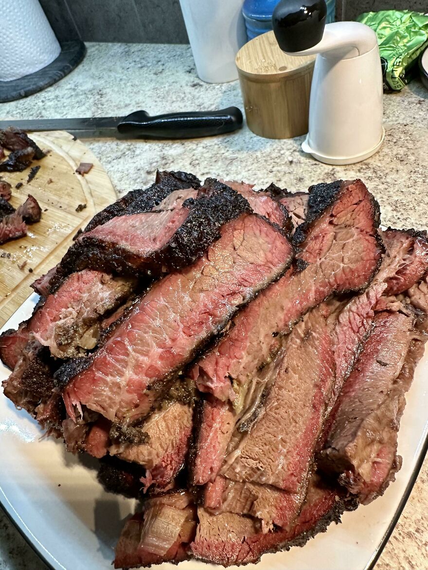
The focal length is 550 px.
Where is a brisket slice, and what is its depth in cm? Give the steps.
Location: (175, 321)
Opposite edges: (71, 415), (276, 229)
Apparent size = √((276 - 71)² + (415 - 229)²) = 277 px
Actual size ≈ 17.3 cm
Depth = focal length · actual size / apparent size = 550 · 17.3 / 277 = 34.4 cm
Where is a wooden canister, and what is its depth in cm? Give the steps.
Location: (274, 88)
Opposite edges: (260, 36), (287, 137)
Apparent size = √((287 - 260)² + (137 - 36)²) = 105 px
Actual size ≈ 10.4 cm
Depth = focal length · actual size / apparent size = 550 · 10.4 / 105 = 54.5 cm
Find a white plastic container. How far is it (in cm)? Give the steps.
Location: (345, 95)
Opposite edges: (341, 164), (348, 22)
Apparent size = √((348 - 341)² + (164 - 22)²) = 142 px
Actual size ≈ 12.5 cm
Depth = focal length · actual size / apparent size = 550 · 12.5 / 142 = 48.4 cm
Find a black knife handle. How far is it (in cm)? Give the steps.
Location: (180, 124)
Opposite edges: (117, 128), (242, 120)
Apparent size = √((242 - 117)² + (128 - 120)²) = 125 px
Actual size ≈ 13.8 cm
Depth = focal length · actual size / apparent size = 550 · 13.8 / 125 = 60.7 cm
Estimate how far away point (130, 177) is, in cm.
60.1
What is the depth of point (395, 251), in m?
0.385
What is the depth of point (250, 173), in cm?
56.7
